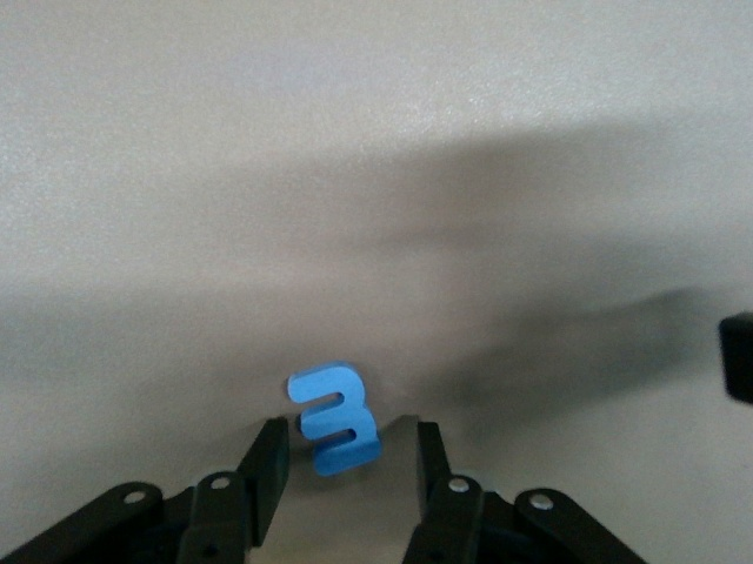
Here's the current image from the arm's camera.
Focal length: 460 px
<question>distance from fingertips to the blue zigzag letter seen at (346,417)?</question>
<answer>2.2 centimeters</answer>
